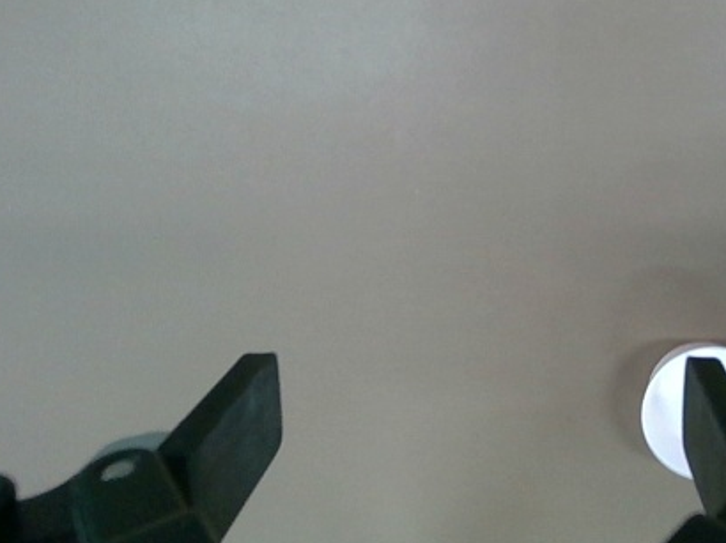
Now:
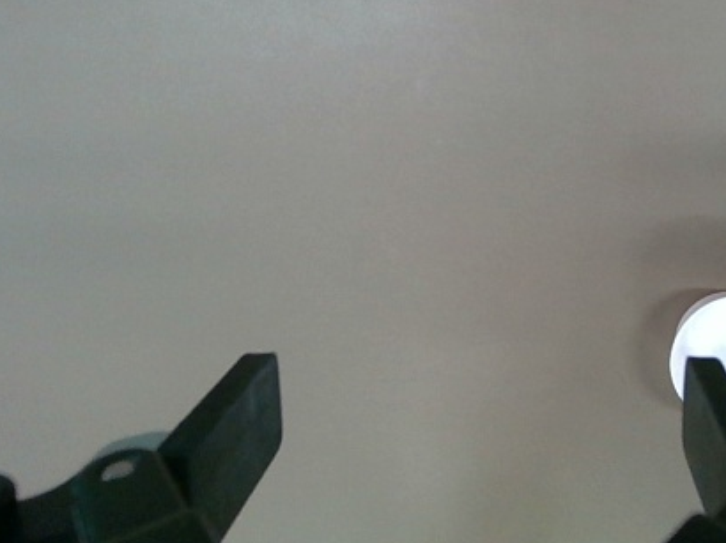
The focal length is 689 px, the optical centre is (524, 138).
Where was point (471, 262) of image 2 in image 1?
[447, 310]
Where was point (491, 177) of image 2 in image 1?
[467, 227]
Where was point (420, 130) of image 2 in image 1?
[398, 179]
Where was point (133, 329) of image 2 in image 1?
[108, 375]
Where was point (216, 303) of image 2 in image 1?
[193, 349]
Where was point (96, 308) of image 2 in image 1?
[71, 354]
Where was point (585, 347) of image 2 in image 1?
[559, 396]
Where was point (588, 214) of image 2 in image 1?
[563, 264]
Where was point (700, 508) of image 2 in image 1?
on the gripper
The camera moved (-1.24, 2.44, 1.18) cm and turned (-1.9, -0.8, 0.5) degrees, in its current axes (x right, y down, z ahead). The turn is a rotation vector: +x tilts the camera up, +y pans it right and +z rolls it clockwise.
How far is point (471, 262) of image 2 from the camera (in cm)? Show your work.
In image 1: (447, 310)
Lens distortion: small
Corrected for the turn = (447, 310) rotated by (1.9, 0.8, -0.5) degrees = (459, 286)
Parallax in y = 286 − 262 = 24 px
Pixels from centre = 286 − 138 = 148 px
Depth = (focal length × move down − pixels from centre × move ahead) / parallax = (689 × 2.44 − 148 × 1.18) / 24 = (1681.16 − 174.64) / 24 = 1506.52 / 24 = 62.8 cm
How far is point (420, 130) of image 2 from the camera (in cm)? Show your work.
In image 1: (398, 179)
Lens distortion: small
Corrected for the turn = (398, 179) rotated by (1.9, 0.8, -0.5) degrees = (408, 157)
Parallax in y = 157 − 130 = 27 px
Pixels from centre = 157 − 138 = 19 px
Depth = (focal length × move down − pixels from centre × move ahead) / parallax = (689 × 2.44 − 19 × 1.18) / 27 = (1681.16 − 22.42) / 27 = 1658.74 / 27 = 61.4 cm
